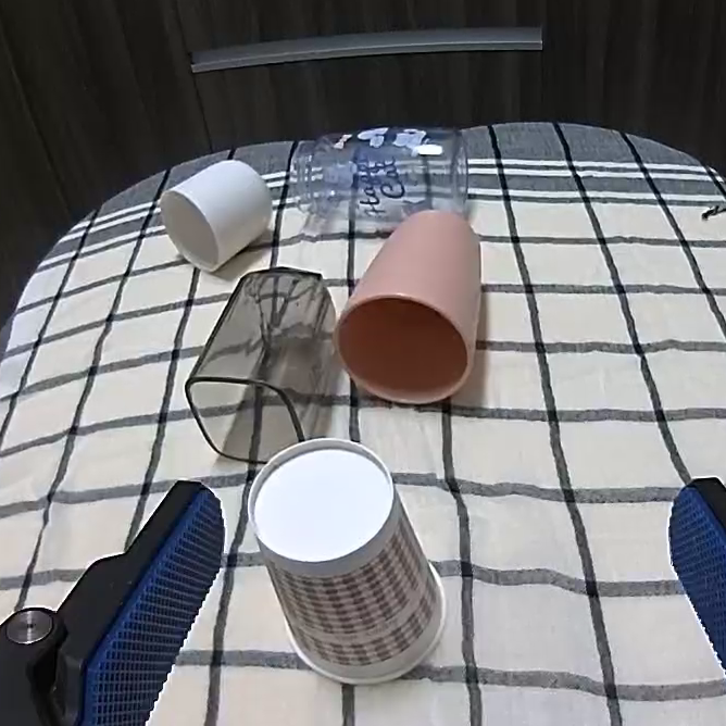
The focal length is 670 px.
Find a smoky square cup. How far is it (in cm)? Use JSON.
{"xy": [263, 368], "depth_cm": 31.3}
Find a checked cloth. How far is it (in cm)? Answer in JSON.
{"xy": [600, 434], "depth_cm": 34.8}
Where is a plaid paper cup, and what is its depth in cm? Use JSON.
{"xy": [352, 575], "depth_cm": 21.0}
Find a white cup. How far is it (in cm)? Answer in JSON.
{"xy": [216, 213], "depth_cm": 44.5}
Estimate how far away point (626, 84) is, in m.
1.02
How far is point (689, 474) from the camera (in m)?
0.32
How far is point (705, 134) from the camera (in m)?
1.06
